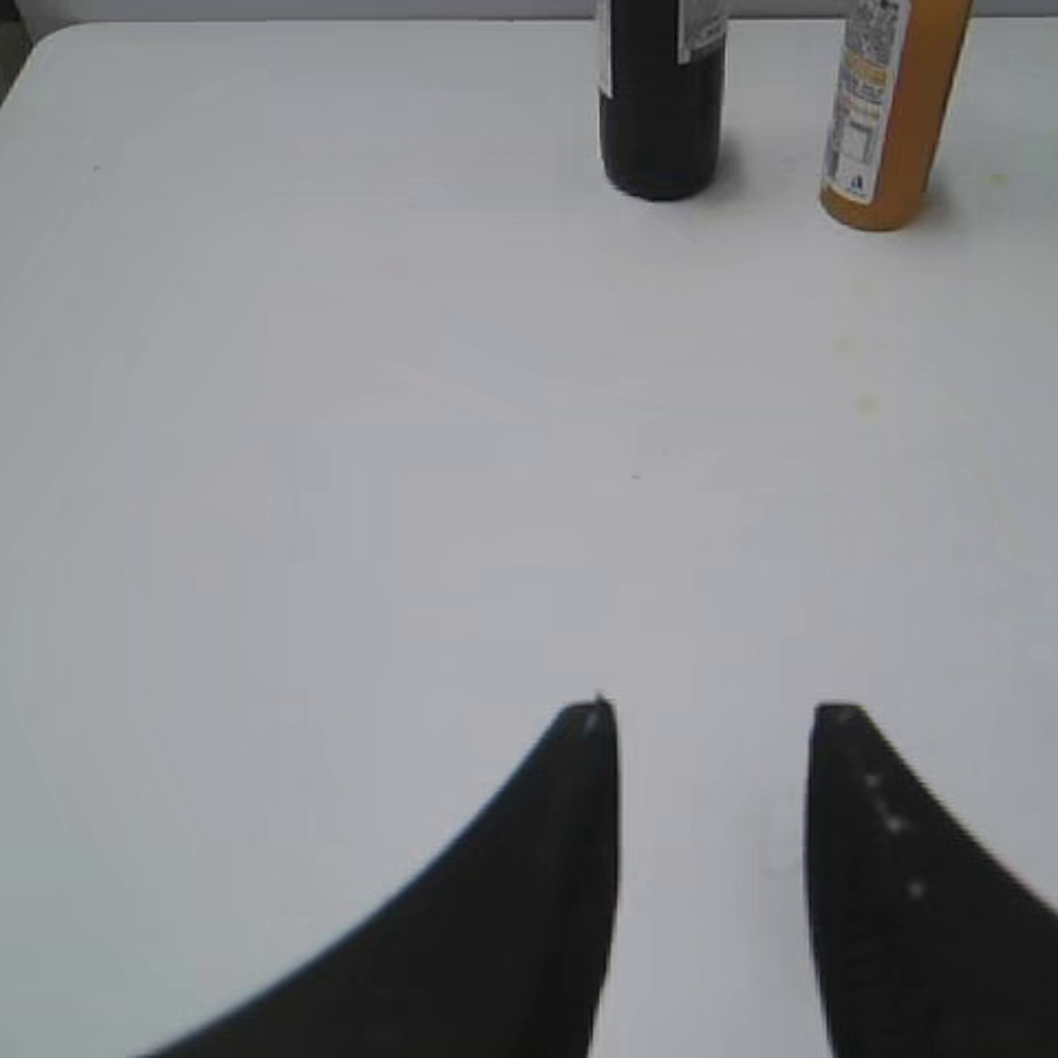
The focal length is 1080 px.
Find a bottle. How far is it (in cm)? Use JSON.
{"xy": [902, 45], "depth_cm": 45.3}
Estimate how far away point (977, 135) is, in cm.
58.4
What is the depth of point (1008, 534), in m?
0.409
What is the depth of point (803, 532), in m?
0.405
